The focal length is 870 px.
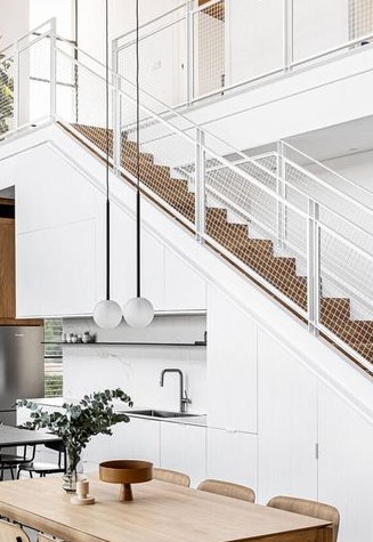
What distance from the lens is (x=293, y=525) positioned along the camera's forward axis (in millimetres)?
3816

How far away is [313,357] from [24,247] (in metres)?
4.63

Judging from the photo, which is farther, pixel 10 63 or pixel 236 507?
pixel 10 63

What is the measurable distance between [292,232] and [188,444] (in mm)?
2034

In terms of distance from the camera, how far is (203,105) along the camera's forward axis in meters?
8.05

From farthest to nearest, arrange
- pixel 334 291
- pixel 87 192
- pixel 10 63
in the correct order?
pixel 10 63 → pixel 87 192 → pixel 334 291

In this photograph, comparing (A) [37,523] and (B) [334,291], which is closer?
(A) [37,523]

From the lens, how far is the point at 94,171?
8322mm

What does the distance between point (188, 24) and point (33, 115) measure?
454 cm

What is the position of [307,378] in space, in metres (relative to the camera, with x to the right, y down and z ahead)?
(0.82, 0.73, 6.00)

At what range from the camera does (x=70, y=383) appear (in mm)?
9979

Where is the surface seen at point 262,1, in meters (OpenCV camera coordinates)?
(0.79, -2.80, 9.25)

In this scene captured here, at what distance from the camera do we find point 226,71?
9.59 meters

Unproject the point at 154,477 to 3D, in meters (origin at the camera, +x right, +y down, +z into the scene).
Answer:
(-0.19, 1.26, 5.30)

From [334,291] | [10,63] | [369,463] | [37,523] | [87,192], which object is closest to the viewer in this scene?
[37,523]

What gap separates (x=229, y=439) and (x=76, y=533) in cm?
299

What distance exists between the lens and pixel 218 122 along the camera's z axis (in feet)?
25.9

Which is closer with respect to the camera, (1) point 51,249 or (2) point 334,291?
(2) point 334,291

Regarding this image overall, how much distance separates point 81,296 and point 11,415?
251cm

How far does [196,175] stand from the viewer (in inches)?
277

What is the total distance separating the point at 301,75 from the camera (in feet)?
23.0

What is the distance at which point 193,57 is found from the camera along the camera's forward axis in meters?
8.86

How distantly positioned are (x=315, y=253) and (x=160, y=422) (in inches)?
84.2
